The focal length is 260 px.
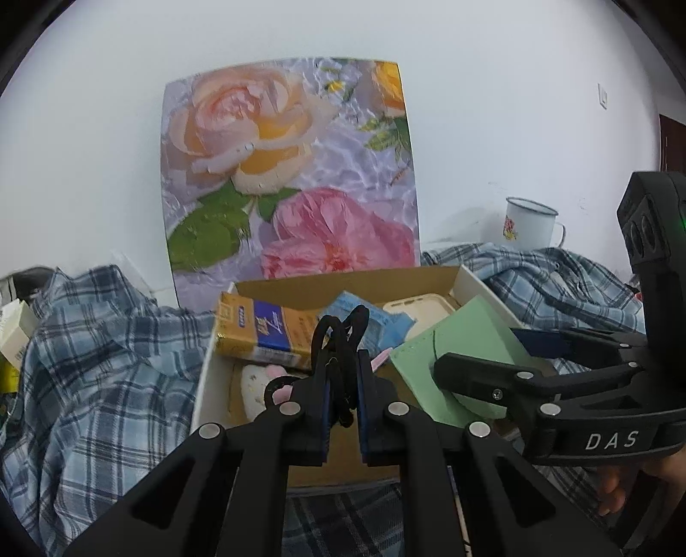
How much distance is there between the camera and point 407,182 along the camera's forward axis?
287 millimetres

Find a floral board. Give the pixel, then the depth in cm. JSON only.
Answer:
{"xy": [292, 172], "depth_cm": 25.9}

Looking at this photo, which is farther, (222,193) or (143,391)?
(222,193)

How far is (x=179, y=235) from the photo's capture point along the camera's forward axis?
9.73 inches

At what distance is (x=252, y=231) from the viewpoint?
26.5 cm

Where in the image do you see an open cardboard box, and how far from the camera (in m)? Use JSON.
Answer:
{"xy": [215, 369], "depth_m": 0.160}

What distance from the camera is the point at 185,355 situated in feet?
0.633

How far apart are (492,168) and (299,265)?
428 mm

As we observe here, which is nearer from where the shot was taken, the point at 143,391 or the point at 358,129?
the point at 143,391

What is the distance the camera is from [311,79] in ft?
0.764

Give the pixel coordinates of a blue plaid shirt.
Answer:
(99, 369)

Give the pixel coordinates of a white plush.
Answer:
(257, 390)

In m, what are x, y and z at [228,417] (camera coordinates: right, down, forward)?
(-0.081, 0.090, 0.157)

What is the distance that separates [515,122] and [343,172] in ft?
1.467

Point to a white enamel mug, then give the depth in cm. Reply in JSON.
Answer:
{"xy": [530, 223], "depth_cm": 34.6}

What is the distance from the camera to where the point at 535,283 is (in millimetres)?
243

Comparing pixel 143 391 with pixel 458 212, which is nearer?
pixel 143 391

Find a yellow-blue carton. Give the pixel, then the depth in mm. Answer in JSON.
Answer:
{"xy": [266, 330], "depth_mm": 181}

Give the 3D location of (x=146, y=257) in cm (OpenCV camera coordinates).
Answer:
(-29.1, -4.7, 31.0)

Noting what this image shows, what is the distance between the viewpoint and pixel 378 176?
0.915 feet

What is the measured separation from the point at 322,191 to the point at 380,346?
175mm

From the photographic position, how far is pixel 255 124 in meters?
0.236

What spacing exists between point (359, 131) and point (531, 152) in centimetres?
46.8
